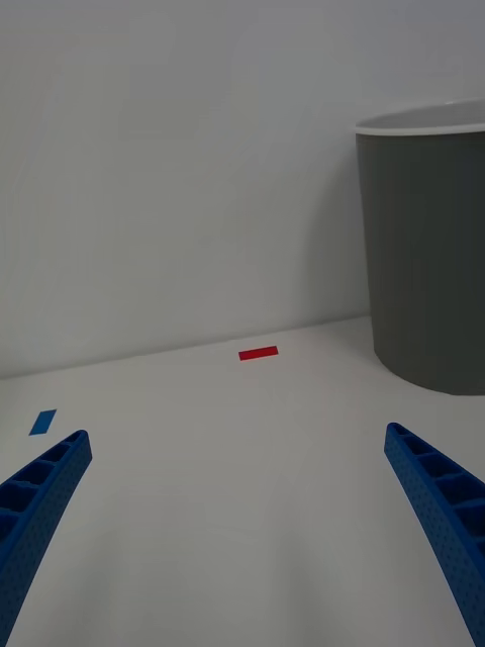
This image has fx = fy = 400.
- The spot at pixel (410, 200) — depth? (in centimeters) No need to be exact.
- 29 centimeters.
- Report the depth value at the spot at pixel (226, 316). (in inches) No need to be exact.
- The depth is 19 inches.
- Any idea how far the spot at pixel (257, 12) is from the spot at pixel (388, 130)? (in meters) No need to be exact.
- The distance is about 0.18 meters.
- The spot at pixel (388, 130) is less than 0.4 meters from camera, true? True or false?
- True
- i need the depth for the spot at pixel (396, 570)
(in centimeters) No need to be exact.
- Its depth is about 25 centimeters.
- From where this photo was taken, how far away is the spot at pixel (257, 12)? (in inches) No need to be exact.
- 14 inches from the camera.
